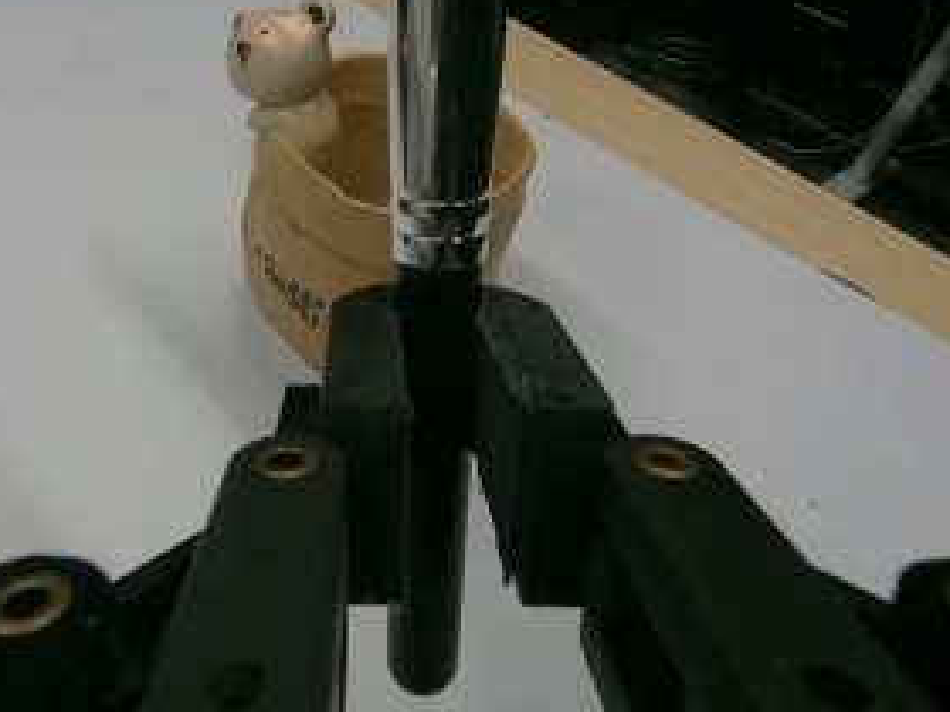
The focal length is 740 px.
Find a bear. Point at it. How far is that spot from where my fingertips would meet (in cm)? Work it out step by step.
Where the fingertips would meet: at (429, 360), depth ≈ 11.2 cm
Bear: at (276, 59), depth ≈ 18.0 cm
Ahead = object depth - fingertip depth = 18.0 - 11.2 = 6.8 cm
Right of the fingertips ≈ -3.2 cm
Down from the fingertips ≈ -6.9 cm
Total distance = sqrt(ahead^2 + right^2 + down^2) = sqrt(6.8^2 + (-3.2)^2 + (-6.9)^2) = 10.2 cm
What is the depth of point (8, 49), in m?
0.35
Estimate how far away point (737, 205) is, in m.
0.35
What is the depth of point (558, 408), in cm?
7.0
